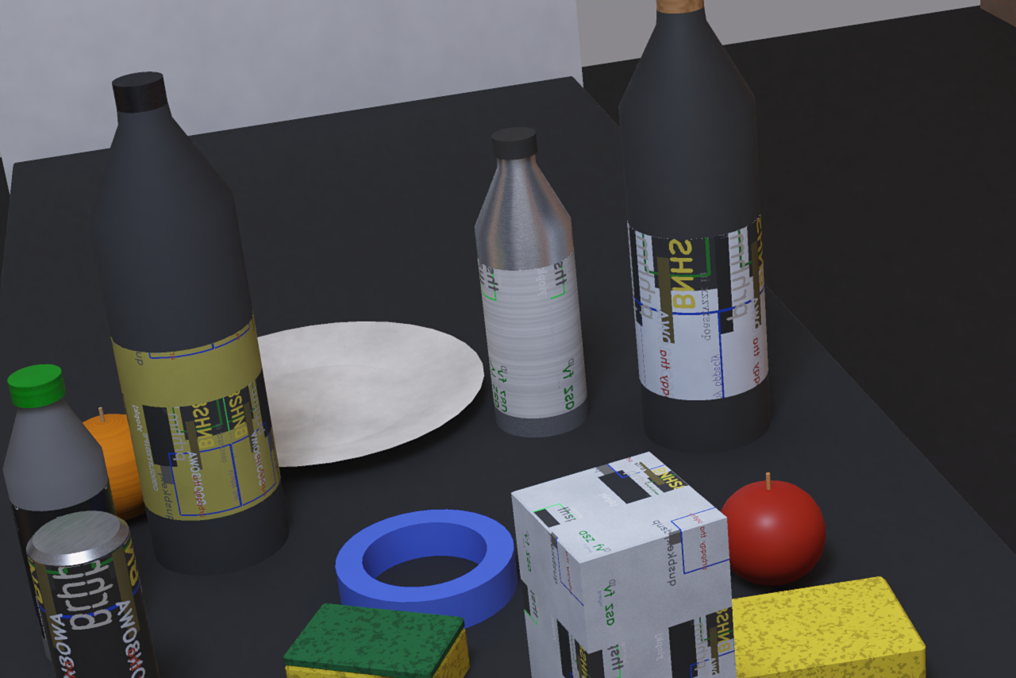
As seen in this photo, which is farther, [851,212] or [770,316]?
[851,212]

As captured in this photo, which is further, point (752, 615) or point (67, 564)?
point (752, 615)

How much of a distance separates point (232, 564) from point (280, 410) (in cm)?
22.2

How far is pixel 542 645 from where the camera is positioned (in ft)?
2.789

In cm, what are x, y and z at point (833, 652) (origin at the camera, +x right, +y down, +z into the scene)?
(16.9, 16.3, 98.5)

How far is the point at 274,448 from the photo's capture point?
1.209 m

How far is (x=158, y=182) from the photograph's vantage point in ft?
3.630

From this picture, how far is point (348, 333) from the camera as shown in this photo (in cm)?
149.3

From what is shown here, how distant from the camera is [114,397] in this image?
1461 millimetres

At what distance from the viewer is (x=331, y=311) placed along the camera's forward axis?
5.167 ft

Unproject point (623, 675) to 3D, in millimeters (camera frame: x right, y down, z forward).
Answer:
(49, 142, 806)

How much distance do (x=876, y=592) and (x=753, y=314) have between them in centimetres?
27.4

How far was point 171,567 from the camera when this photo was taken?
3.958 ft

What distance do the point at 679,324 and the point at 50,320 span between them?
62.5 cm

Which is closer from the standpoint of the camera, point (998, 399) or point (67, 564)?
point (67, 564)

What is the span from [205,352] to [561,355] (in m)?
0.275

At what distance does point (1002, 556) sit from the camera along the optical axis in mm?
1125
